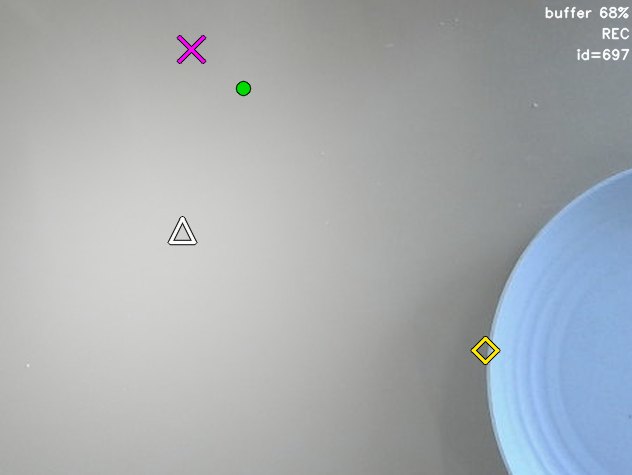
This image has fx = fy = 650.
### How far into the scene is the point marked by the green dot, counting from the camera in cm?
37.4 cm

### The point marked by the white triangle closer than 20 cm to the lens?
no

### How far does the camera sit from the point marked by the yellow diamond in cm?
36.1 cm

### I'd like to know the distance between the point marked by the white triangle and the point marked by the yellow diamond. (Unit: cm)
18.0 cm

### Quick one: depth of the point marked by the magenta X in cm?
37.6 cm

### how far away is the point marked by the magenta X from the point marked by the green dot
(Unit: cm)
3.8 cm

